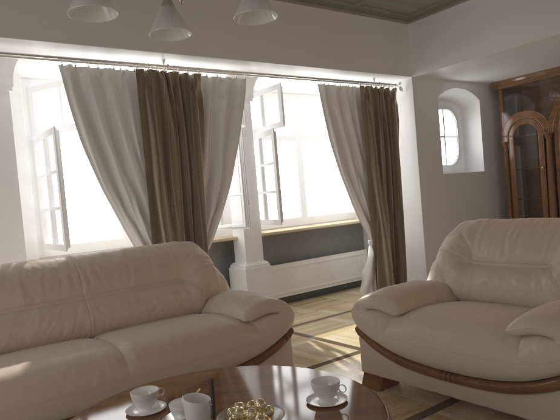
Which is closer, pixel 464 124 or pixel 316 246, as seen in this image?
pixel 316 246

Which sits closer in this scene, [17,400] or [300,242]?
[17,400]

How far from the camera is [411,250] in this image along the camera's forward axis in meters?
5.98

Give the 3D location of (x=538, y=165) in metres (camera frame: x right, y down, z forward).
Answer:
(2.97, -0.52, 6.25)

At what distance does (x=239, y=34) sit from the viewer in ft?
14.8

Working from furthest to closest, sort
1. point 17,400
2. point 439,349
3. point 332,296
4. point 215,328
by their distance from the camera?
point 332,296 → point 215,328 → point 439,349 → point 17,400

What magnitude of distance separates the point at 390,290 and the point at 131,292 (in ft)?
5.02

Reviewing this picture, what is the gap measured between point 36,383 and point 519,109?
5918mm

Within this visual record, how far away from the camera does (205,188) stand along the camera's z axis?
4.51 meters

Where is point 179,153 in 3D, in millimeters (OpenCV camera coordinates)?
(-797, -448, 4274)

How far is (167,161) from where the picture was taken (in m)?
4.17

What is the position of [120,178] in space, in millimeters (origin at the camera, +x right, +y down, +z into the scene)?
(-1190, -235, 3996)

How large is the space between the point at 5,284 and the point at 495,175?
5670mm

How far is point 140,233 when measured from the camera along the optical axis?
413 cm

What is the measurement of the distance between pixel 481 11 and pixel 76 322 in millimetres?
4447

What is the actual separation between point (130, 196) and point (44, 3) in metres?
1.43

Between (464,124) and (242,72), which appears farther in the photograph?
(464,124)

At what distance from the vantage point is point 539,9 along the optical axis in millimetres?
4676

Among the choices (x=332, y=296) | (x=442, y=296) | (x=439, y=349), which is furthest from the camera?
(x=332, y=296)

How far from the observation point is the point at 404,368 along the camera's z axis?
2.90 metres

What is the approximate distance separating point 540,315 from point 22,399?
7.38ft

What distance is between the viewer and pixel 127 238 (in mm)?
4897

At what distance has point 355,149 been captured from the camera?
217 inches
